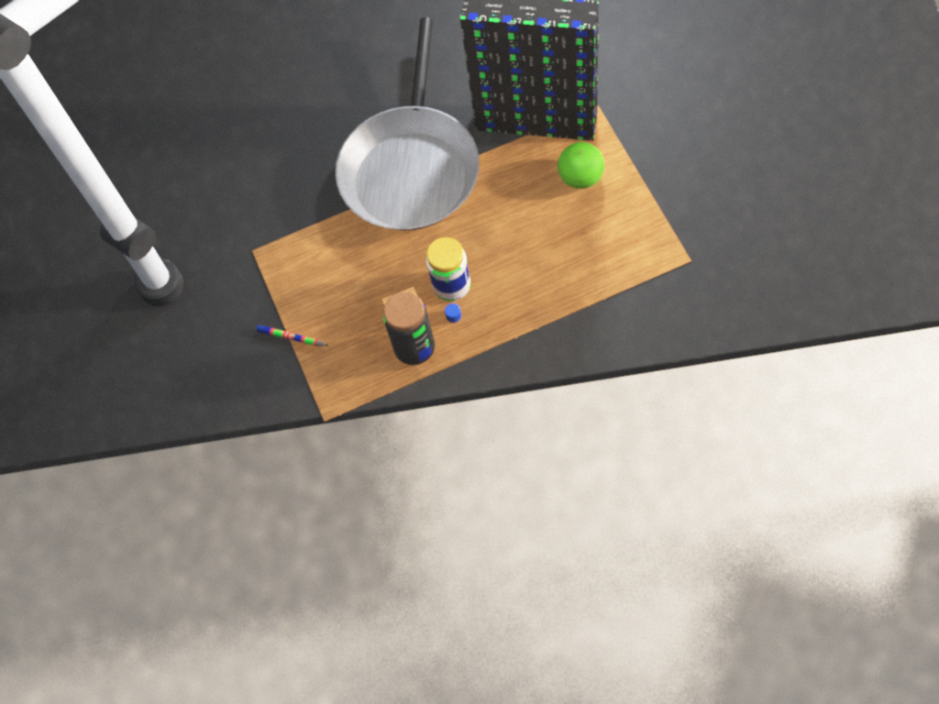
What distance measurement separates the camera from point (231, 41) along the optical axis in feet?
7.641

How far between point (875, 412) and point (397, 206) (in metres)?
1.307

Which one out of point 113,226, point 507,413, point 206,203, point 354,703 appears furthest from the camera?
point 507,413

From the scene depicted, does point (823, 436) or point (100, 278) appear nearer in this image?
point (100, 278)

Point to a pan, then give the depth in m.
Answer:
(408, 159), 2.183 m

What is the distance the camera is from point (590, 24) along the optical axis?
1910 mm

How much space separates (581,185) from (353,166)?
38.9 centimetres

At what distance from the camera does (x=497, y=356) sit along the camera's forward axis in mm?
2025

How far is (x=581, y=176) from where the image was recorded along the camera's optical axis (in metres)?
2.082

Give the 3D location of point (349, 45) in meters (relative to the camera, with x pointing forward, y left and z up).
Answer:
(2.303, 0.214, 0.549)

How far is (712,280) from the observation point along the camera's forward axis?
204.8 cm

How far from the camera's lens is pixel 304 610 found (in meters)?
2.787

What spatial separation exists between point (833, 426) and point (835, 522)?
0.722ft

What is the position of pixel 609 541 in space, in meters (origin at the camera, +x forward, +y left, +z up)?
(2.794, -0.304, -0.411)

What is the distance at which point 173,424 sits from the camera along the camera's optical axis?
2022mm

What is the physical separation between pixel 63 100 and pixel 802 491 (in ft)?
5.618

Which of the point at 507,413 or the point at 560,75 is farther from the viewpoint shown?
the point at 507,413

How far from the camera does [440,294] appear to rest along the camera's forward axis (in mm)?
2051
